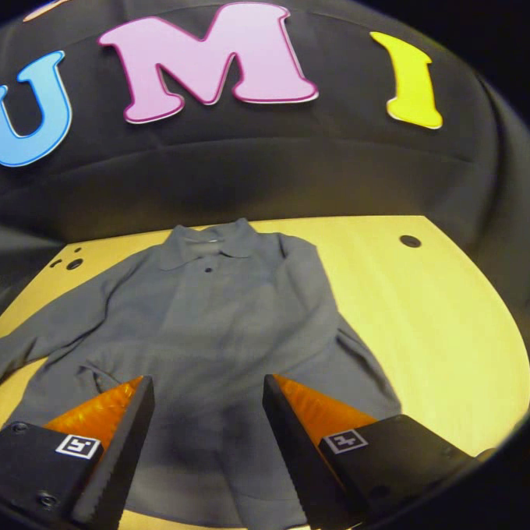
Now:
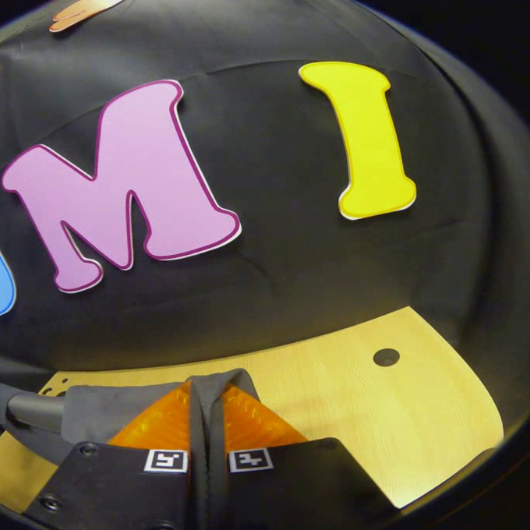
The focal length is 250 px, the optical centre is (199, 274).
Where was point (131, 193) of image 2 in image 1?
[233, 54]
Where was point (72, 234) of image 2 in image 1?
[164, 73]
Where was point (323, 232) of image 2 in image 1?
[374, 121]
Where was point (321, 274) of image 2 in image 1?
[365, 153]
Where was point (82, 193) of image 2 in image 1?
[187, 48]
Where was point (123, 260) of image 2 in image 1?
[209, 96]
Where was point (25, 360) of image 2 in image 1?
[34, 230]
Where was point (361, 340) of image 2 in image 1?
[385, 225]
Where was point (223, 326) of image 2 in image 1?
[276, 180]
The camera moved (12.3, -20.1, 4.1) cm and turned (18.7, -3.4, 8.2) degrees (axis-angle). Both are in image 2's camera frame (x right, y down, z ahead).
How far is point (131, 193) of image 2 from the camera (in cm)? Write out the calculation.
Same point in image 1: (233, 54)
Lens distortion: too large to triangulate
Depth by eye: about 33.5 cm
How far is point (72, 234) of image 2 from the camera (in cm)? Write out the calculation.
Same point in image 1: (164, 73)
Lens distortion: too large to triangulate
Depth by eye: about 37.5 cm
